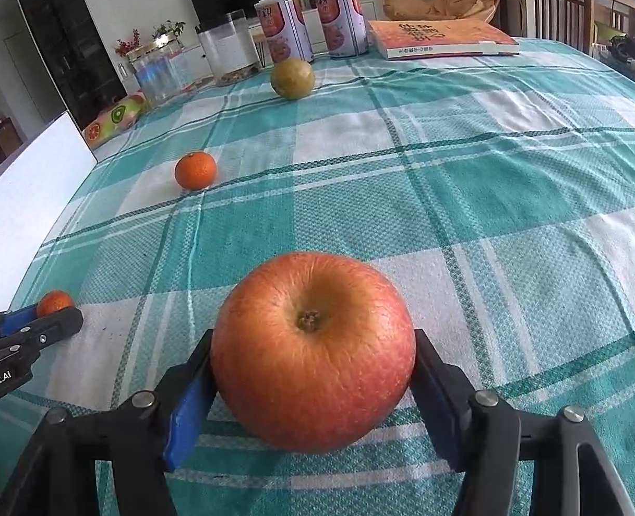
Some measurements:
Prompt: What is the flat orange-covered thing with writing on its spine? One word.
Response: Book

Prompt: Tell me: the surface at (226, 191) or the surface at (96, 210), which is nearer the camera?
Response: surface at (226, 191)

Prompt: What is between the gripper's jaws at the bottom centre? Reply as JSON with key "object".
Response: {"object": "apple"}

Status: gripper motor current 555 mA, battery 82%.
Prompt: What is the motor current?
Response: 555 mA

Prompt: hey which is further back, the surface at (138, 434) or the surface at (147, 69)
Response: surface at (147, 69)

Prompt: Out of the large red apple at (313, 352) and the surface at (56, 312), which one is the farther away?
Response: surface at (56, 312)

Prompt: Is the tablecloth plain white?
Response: No, it has a green and white checked pattern.

